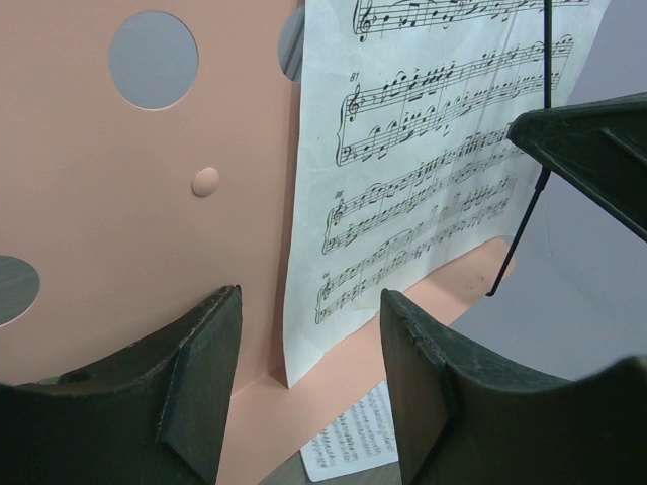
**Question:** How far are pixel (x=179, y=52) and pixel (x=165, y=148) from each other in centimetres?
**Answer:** 2.2 cm.

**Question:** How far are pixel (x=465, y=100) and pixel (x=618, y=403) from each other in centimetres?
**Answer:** 18.2 cm.

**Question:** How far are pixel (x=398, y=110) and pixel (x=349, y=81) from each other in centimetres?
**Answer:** 3.4 cm.

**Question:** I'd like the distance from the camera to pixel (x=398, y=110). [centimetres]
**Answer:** 16.3 cm.

